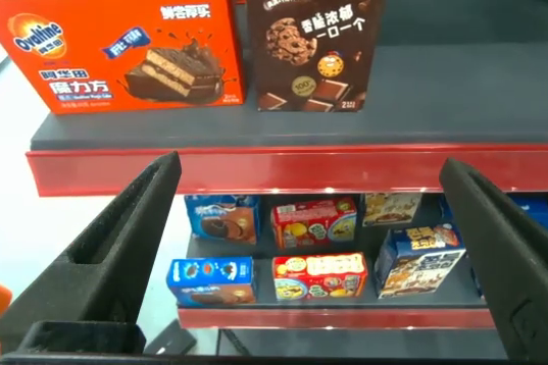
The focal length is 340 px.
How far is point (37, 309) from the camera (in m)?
0.068
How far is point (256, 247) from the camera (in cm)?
61.8
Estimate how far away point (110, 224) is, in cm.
9.1
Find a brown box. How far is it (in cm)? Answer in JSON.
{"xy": [314, 49], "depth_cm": 22.7}
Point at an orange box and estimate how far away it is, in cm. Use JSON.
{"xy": [126, 49], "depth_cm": 23.8}
